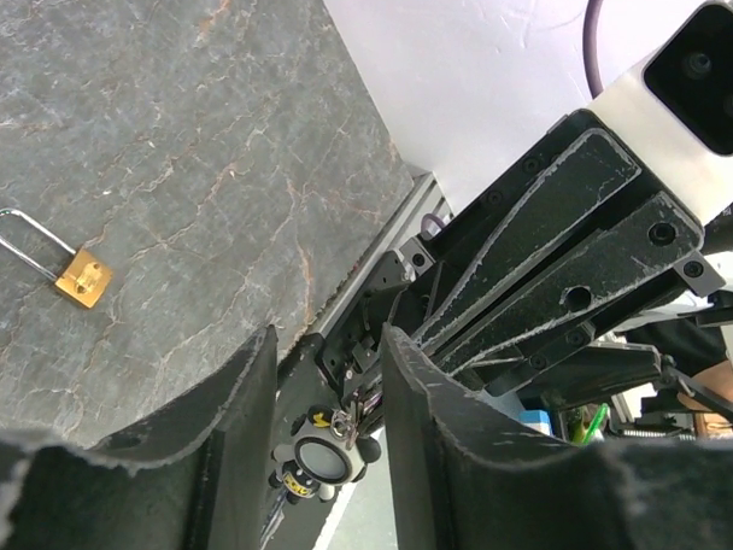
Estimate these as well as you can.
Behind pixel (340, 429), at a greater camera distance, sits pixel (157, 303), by 7.4 in.
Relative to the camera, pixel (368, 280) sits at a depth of 22.4 in.
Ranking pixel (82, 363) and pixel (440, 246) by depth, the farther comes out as pixel (82, 363).
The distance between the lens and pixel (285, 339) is 17.9 in.
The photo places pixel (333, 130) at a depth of 23.4 in.
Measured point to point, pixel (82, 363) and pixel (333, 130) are 15.2 in apart.
